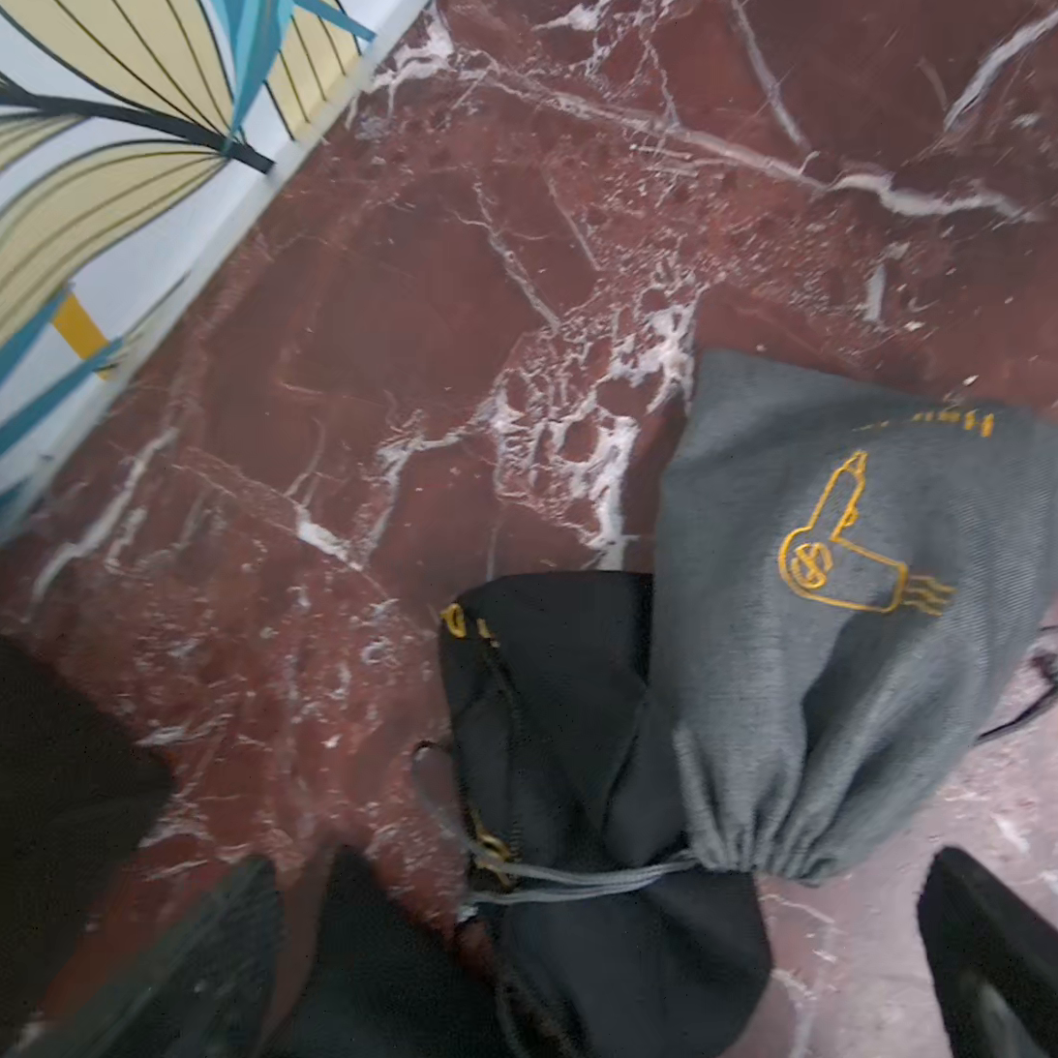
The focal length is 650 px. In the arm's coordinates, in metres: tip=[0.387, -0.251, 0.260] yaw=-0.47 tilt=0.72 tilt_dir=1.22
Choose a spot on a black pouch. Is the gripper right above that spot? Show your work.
Black pouch: pixel (559, 736)
Going straight down, the gripper lands at: (637, 770)
Gap right in the picture ≈ -0.027 m
Gap up in the picture ≈ 0.010 m
Picture right, in the arm's axes = (cos(yaw), sin(yaw)) = (cos(-0.47), sin(-0.47)) = (0.892, -0.453)
Picture up, in the arm's axes = (-sin(yaw), cos(yaw)) = (0.453, 0.892)
Move = gap right * picture right + gap up * picture up = -0.027 * (0.892, -0.453) + 0.010 * (0.453, 0.892) = (-0.020, 0.021) m
Goal = tip + move = (0.387, -0.251) + (-0.020, 0.021) = (0.367, -0.230) m
Length of the move = sqrt((-0.020)^2 + 0.021^2) = 0.029 m
Lined up (within 0.02 m)? 0.029 >= 0.02, so no
